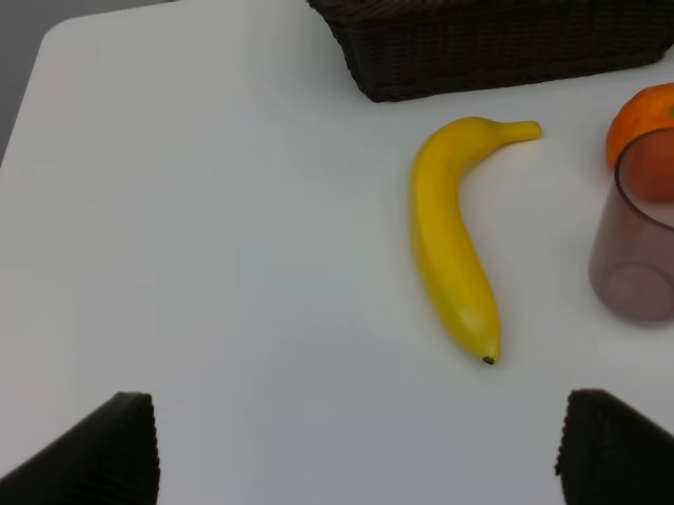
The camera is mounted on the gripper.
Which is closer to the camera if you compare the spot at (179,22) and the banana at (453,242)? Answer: For the spot at (179,22) versus the banana at (453,242), closer to the camera is the banana at (453,242).
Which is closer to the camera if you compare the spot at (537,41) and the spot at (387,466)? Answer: For the spot at (537,41) versus the spot at (387,466), closer to the camera is the spot at (387,466).
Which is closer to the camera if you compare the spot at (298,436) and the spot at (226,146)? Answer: For the spot at (298,436) versus the spot at (226,146), closer to the camera is the spot at (298,436).
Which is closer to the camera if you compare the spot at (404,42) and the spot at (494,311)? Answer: For the spot at (404,42) versus the spot at (494,311), closer to the camera is the spot at (494,311).
